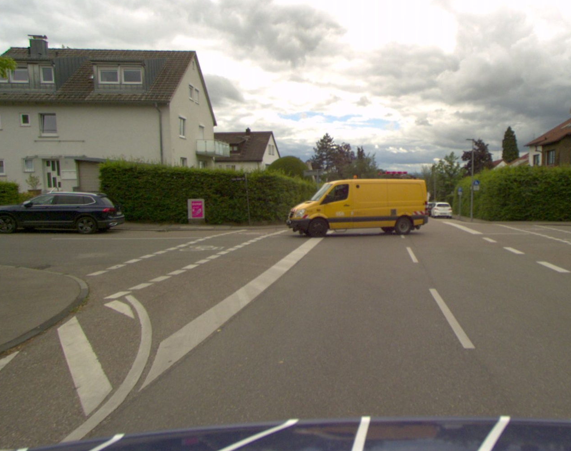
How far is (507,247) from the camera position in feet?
44.7

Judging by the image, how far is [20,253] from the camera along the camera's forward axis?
15.0 meters

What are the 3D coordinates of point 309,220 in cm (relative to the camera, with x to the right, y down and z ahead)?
(108, -20, 1607)

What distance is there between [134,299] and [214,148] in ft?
84.1

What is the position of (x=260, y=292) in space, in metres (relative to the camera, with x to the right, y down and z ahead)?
(-0.38, 1.28, 8.26)

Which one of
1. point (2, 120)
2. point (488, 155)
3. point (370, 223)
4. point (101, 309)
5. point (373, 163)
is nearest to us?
point (101, 309)

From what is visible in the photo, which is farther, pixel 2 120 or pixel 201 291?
pixel 2 120

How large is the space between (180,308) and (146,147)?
74.4ft

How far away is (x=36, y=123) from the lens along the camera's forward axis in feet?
94.1

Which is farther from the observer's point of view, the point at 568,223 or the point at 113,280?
the point at 568,223

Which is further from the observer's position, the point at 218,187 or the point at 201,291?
the point at 218,187

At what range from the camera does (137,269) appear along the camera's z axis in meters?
12.7

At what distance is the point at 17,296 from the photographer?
9.11 meters

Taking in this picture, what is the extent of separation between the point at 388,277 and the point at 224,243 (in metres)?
7.93

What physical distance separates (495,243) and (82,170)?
2150cm

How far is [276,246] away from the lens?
1481cm

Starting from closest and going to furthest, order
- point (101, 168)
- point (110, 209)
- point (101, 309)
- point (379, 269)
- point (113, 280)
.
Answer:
point (101, 309)
point (379, 269)
point (113, 280)
point (110, 209)
point (101, 168)

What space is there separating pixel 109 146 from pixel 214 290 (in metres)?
22.7

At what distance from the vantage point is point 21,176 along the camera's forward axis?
2918 cm

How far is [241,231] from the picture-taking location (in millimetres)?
21057

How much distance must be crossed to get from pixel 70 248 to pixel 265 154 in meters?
42.7

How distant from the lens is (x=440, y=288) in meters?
7.83

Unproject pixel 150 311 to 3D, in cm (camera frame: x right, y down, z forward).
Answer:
(-209, 141, 743)
